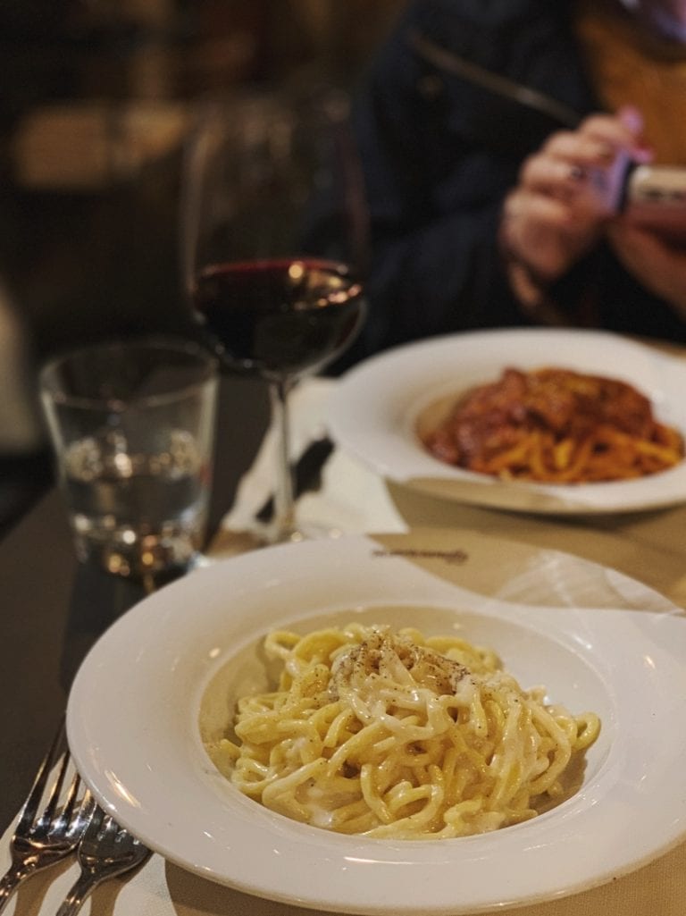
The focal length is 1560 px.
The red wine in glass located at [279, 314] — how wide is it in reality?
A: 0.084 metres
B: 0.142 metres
A
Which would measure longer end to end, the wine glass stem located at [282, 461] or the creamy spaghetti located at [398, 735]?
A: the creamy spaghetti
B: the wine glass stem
A
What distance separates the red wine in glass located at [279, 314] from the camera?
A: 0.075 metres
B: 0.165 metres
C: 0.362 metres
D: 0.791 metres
D
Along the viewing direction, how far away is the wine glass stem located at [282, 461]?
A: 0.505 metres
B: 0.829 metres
B
